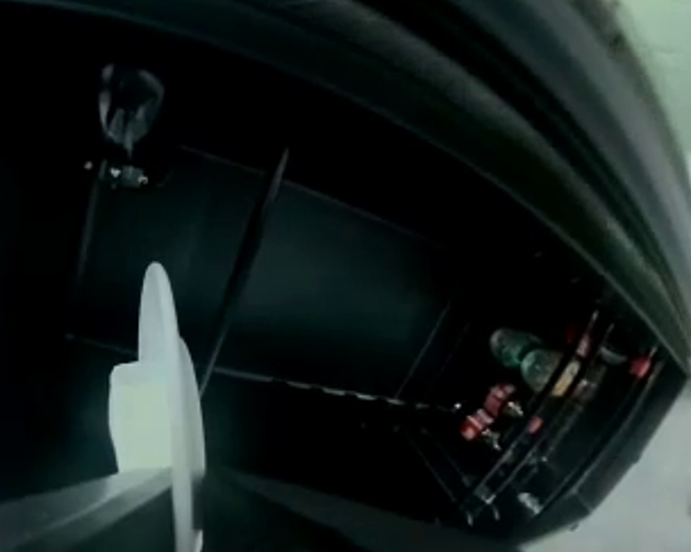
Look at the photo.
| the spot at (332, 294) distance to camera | 46 centimeters. |
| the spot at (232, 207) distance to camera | 36 centimeters. |
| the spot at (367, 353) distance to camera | 52 centimeters. |
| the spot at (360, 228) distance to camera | 44 centimeters. |
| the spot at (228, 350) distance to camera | 43 centimeters. |
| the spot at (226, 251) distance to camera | 38 centimeters. |
